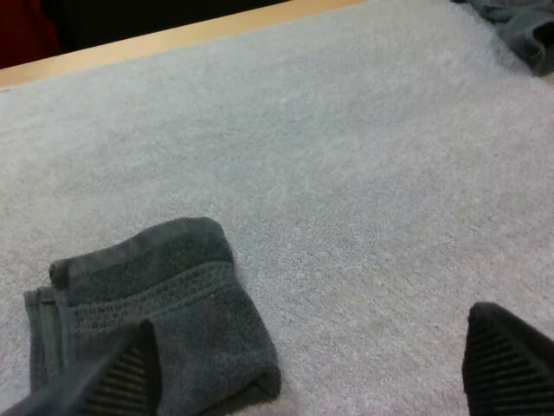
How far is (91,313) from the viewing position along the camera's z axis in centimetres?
36.7

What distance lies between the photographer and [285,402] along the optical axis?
33.8cm

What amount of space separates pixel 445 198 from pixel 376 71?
0.200m

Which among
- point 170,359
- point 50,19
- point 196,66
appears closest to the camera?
point 170,359

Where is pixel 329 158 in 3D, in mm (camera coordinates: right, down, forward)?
(39, -55, 489)

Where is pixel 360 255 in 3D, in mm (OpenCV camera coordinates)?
(57, 29, 409)

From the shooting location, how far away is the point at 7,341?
388mm

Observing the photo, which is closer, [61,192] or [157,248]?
[157,248]

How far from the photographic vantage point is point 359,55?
601mm

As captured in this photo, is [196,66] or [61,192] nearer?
[61,192]

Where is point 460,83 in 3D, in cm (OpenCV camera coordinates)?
(17.7, -13.7, 54.5)

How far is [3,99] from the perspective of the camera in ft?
2.011

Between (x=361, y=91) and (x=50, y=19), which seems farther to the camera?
(x=50, y=19)

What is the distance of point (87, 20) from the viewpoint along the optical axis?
3.671 ft

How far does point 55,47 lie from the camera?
1155 millimetres

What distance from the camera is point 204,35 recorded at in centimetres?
66.5

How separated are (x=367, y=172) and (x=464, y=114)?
12.1 centimetres

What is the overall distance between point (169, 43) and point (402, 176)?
1.199 ft

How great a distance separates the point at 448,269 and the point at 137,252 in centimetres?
23.3

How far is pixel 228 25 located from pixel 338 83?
0.200m

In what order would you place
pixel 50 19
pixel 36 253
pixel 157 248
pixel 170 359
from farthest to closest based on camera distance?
pixel 50 19
pixel 36 253
pixel 157 248
pixel 170 359

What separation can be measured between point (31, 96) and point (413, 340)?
506mm

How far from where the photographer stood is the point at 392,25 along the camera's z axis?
0.638 metres
